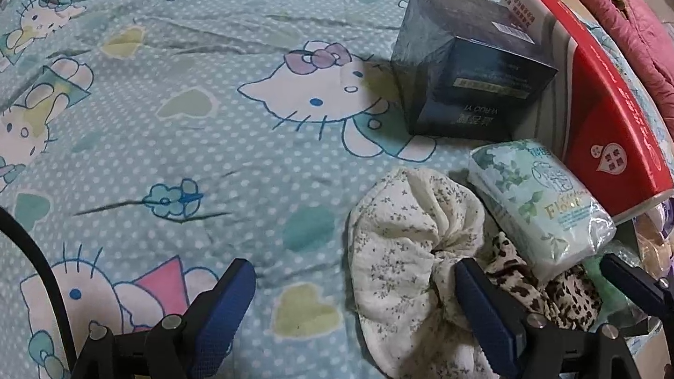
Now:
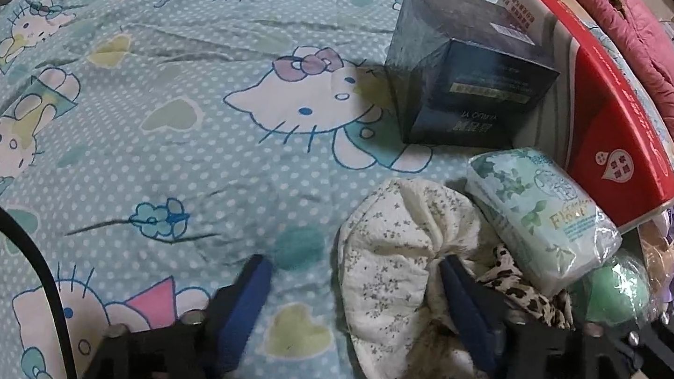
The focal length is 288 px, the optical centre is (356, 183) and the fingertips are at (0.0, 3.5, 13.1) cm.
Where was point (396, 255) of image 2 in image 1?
[403, 238]
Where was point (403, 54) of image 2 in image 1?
[409, 50]
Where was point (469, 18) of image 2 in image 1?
[472, 17]
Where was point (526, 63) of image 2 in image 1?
[526, 61]
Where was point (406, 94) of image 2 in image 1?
[412, 88]
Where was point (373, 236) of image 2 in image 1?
[380, 219]
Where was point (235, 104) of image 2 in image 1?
[249, 94]
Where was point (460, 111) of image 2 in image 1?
[462, 104]
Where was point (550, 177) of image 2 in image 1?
[547, 168]
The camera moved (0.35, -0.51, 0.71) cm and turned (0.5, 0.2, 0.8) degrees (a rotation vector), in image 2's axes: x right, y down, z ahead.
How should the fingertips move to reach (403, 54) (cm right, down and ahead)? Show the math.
Match in image 1: (409, 50)
Lens distortion: small
Without the rotation = (409, 50) rotated by (-0.5, -0.2, -0.8) degrees = (406, 52)
Disparity in x = 406 - 403 = 3 px, too small to triangulate
Depth by eye ≈ 15.9 cm
Right of the camera ≈ 2.8 cm
Down from the camera ≈ -7.8 cm
From the fingertips = (right, down, depth) - fingertips = (2.8, -7.8, 15.9) - (0.0, 3.5, 13.1) = (2.8, -11.3, 2.8) cm
If I closed now, would that point be between the fingertips? no
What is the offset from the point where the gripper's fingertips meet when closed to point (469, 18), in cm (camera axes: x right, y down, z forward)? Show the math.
Match in image 1: (472, 17)
Lens distortion: too large to triangulate
Depth by eye ≈ 12.5 cm
Right of the camera ≈ 6.0 cm
Down from the camera ≈ -8.8 cm
From the fingertips = (right, down, depth) - fingertips = (6.0, -8.8, 12.5) - (0.0, 3.5, 13.1) = (6.0, -12.3, -0.6) cm
If I closed now, would that point be between the fingertips? no
